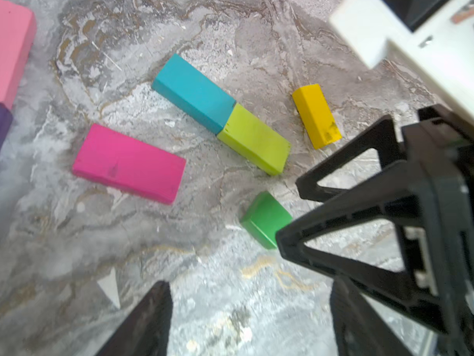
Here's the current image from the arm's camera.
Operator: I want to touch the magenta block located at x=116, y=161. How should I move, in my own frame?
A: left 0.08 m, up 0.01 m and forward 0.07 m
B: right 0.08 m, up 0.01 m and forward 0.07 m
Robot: A
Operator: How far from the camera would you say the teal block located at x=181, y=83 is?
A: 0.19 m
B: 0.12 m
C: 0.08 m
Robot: A
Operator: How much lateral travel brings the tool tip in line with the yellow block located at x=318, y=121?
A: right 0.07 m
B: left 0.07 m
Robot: A
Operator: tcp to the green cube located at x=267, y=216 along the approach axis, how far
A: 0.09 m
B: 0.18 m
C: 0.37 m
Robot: A
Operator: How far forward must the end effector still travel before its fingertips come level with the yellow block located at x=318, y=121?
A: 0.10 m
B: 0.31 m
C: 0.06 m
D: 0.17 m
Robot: D
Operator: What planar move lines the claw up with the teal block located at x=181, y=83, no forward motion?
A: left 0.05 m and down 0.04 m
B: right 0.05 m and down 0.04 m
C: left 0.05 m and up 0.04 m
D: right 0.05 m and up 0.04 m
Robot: C
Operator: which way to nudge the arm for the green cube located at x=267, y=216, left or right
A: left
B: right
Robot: B
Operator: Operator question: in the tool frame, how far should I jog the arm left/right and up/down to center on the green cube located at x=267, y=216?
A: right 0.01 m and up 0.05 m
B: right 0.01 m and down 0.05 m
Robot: B
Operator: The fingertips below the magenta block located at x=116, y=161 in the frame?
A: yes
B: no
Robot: A
